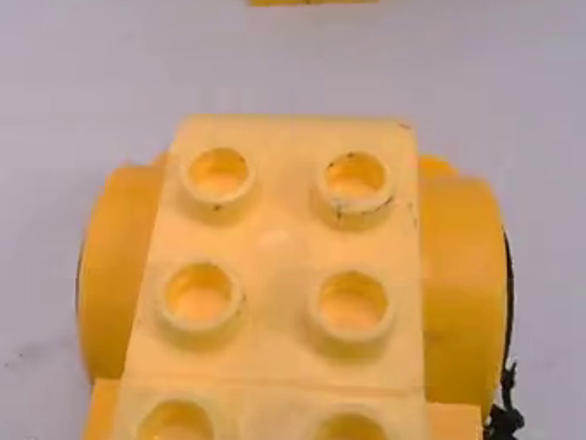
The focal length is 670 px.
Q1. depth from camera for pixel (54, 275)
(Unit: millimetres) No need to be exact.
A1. 121

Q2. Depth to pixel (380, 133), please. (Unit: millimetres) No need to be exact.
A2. 89

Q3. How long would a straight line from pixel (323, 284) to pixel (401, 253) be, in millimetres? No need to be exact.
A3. 11

